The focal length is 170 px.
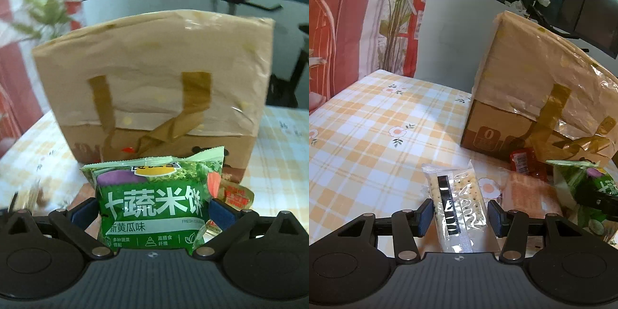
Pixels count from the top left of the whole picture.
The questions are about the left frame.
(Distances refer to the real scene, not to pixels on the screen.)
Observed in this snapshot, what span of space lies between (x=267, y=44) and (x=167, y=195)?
0.152 m

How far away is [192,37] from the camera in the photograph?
12.5 cm

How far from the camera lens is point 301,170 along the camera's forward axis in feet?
0.749

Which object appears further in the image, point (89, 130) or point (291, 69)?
point (291, 69)

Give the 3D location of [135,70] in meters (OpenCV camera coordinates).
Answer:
(-0.019, -0.084, 0.163)

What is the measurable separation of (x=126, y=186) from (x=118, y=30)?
0.467 feet

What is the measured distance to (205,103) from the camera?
0.551 feet

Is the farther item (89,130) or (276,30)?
(276,30)

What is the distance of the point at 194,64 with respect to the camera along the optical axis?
5.63 inches

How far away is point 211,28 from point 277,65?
1335 millimetres

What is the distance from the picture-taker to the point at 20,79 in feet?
1.444

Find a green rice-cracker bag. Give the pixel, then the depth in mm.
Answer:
(151, 201), 110 mm

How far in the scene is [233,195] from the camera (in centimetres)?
20.8

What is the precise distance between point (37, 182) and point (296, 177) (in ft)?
1.555

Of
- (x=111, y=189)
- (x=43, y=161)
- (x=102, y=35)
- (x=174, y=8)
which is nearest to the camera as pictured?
(x=111, y=189)

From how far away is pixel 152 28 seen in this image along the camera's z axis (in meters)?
0.128

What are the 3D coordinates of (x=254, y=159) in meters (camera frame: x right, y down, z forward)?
(0.171, 0.008, 0.268)

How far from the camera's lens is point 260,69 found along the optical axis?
0.125 metres
